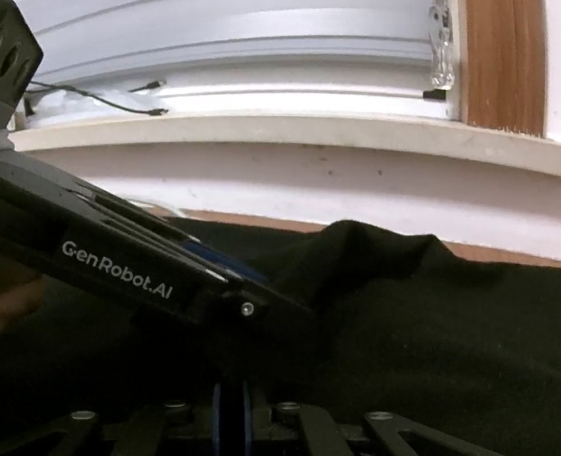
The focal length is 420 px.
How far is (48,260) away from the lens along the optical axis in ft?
0.338

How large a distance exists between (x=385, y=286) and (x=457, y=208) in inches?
6.90

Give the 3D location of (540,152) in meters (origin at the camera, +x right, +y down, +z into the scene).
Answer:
(0.216, -0.070, 0.304)

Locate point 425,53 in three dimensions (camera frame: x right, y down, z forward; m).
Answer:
(0.156, -0.189, 0.410)

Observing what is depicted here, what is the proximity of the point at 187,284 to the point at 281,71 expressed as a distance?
1.379 feet

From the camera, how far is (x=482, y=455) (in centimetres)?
6.8

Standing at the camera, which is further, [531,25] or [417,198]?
[417,198]

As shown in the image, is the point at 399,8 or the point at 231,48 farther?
the point at 231,48

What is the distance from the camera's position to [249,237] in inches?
12.55

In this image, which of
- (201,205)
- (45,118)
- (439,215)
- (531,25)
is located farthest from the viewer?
(45,118)

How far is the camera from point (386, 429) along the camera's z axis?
0.265 ft

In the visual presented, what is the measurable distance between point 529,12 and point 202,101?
1.298 ft

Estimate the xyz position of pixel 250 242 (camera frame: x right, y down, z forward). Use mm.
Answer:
(-22, 10, 310)

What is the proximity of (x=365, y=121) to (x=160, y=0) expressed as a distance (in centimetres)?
33.7

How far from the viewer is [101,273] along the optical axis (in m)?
0.106

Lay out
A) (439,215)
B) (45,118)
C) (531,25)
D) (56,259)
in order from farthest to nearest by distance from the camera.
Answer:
(45,118) → (439,215) → (531,25) → (56,259)

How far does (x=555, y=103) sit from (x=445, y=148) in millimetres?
124

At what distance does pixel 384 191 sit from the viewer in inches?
15.65

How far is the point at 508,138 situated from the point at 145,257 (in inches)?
12.31

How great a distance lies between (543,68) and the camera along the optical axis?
30.0 centimetres

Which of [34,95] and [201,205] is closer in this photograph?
[201,205]

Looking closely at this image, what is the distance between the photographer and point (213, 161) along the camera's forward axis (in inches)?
17.76

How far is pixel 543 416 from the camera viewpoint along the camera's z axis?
15.4 cm
